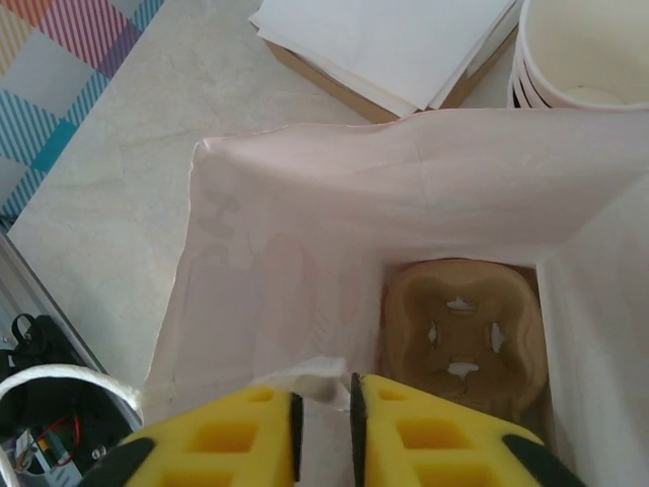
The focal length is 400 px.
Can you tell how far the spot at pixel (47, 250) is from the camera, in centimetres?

Estimated at 51.8cm.

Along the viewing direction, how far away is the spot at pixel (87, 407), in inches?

Depth: 16.9in.

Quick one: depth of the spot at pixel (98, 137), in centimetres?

The camera is 52.6cm from the spot at pixel (98, 137).

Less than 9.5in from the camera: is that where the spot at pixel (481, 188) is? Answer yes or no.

yes

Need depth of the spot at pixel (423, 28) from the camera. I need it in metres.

Estimated at 0.316m.

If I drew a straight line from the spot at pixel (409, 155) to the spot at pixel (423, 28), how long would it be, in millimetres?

My estimate is 265mm.

